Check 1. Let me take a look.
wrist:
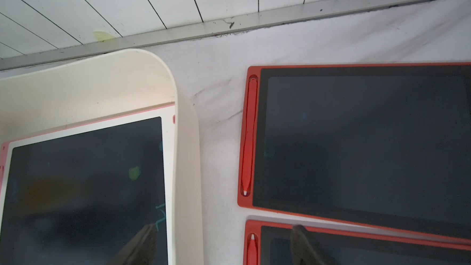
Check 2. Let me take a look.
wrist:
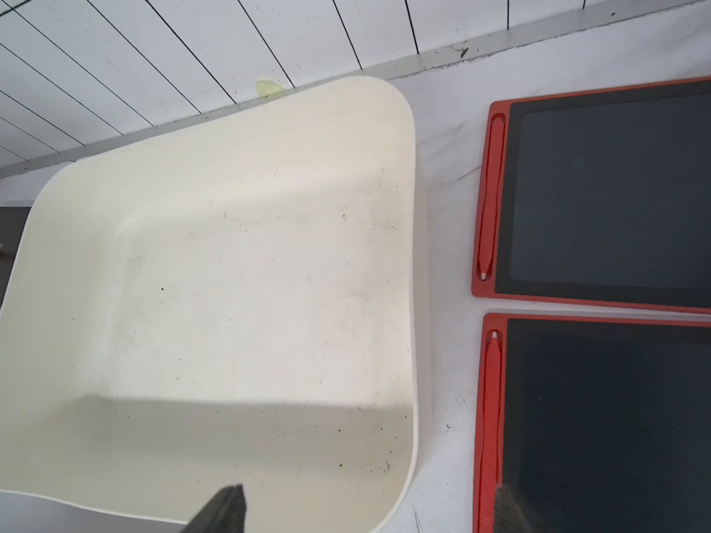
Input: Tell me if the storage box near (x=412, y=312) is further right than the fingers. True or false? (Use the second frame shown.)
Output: True.
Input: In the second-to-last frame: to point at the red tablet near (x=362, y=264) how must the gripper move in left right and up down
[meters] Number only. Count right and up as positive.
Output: 0.116, -0.071
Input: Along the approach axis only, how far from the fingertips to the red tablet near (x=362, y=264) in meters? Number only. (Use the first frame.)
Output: 0.027
